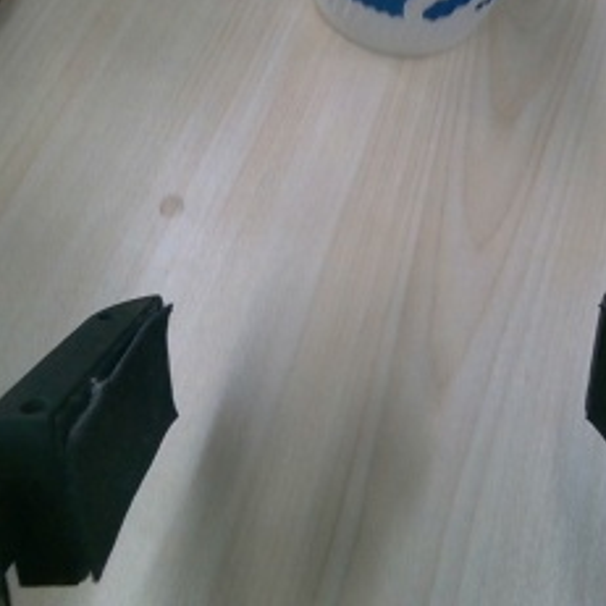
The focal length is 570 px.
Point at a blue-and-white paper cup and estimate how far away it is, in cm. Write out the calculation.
Location: (400, 14)
Edge pixels: (323, 15), (484, 15)
Span in the image = 484 − 323 = 161 px
Physical span ≈ 4.7 cm
Depth = focal length × physical span ÷ span in the image = 570 × 4.7 ÷ 161 = 16.6 cm
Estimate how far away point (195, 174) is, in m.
0.15
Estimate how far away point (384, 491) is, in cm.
13.0
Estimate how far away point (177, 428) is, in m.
0.13
